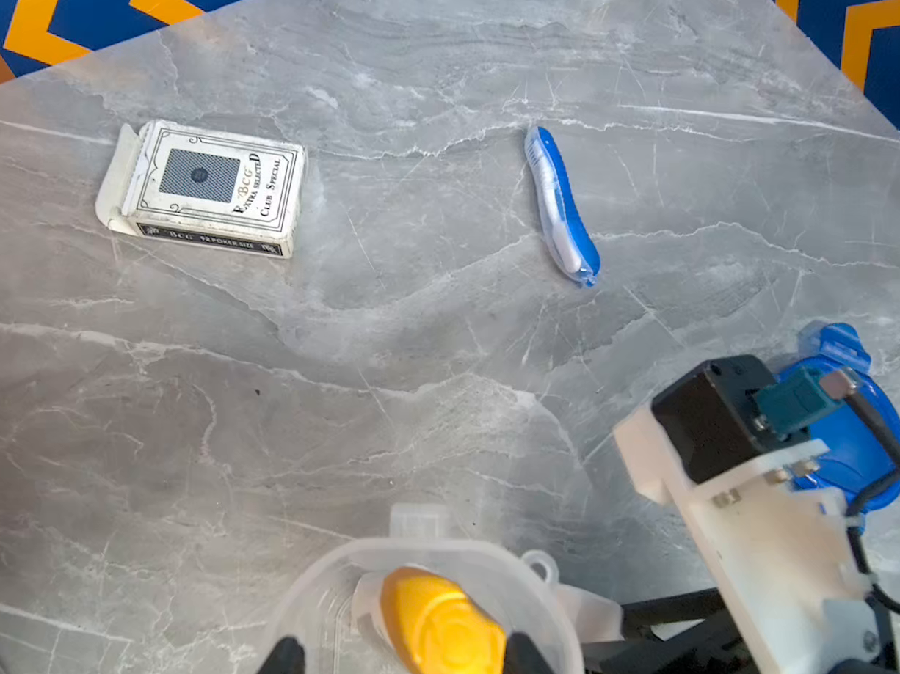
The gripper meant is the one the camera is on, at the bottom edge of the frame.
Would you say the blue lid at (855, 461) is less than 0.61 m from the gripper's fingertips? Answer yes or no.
Yes
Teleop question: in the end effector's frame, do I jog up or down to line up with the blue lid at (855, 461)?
Down
